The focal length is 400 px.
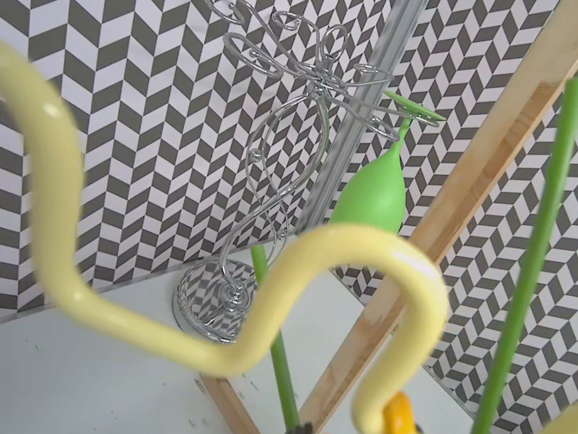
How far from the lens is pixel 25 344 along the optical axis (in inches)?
16.67

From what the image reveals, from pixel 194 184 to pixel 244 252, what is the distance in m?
0.156

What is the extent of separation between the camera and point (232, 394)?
0.434m

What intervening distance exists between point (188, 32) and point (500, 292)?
0.518 metres

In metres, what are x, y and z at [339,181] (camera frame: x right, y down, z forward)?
(0.095, -0.059, 0.702)

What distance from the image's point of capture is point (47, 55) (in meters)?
0.327

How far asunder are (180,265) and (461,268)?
417 millimetres

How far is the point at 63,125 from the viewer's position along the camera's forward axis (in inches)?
2.16

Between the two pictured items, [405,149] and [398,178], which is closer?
[398,178]

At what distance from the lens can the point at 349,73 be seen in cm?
58.8

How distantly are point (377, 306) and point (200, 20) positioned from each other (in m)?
0.297

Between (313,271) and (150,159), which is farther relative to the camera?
(150,159)

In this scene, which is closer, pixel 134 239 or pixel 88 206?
pixel 88 206

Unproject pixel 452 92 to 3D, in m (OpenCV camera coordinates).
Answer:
(0.242, -0.169, 0.555)

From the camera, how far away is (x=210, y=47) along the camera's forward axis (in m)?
0.412

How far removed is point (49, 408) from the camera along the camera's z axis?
1.288 feet

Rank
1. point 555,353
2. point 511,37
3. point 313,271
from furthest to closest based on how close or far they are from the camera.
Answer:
point 555,353 > point 511,37 > point 313,271

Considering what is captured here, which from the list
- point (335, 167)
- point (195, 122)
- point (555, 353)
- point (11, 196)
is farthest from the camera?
point (335, 167)

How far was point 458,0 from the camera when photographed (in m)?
0.526

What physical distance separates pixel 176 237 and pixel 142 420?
0.213m

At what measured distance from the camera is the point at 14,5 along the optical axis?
0.968 feet

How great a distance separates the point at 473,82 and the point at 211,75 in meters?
0.359

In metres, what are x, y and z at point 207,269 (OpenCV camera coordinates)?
(-0.107, 0.068, 0.562)
